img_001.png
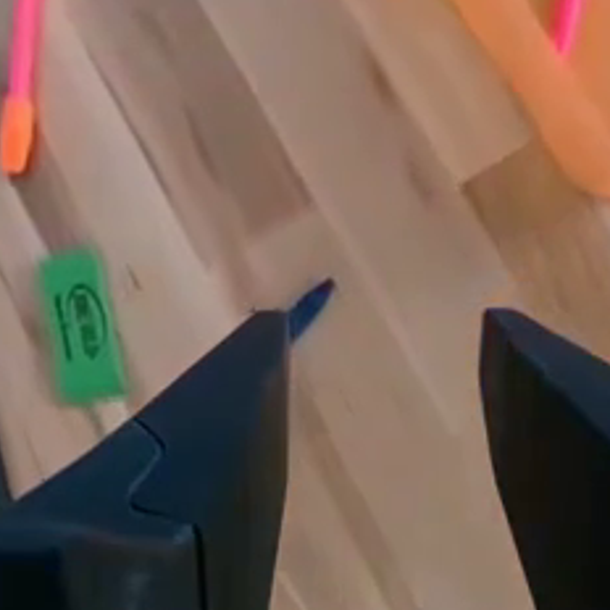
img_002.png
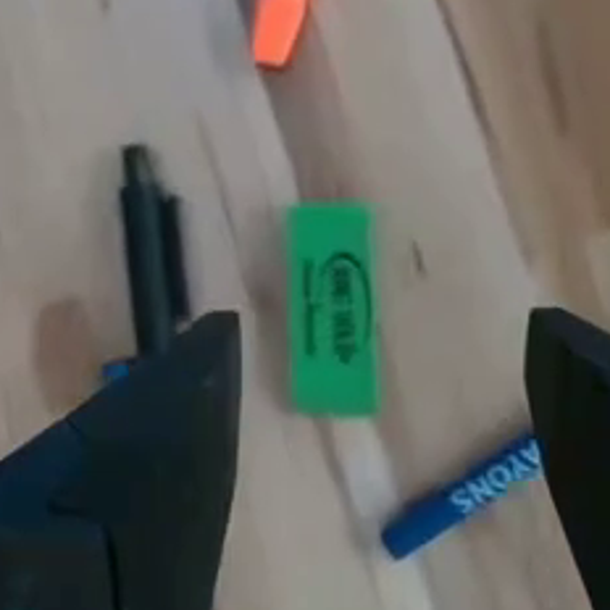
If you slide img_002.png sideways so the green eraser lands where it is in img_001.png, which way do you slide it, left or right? left
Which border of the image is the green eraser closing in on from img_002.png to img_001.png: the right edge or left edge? left edge
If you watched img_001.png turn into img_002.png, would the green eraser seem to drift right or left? right
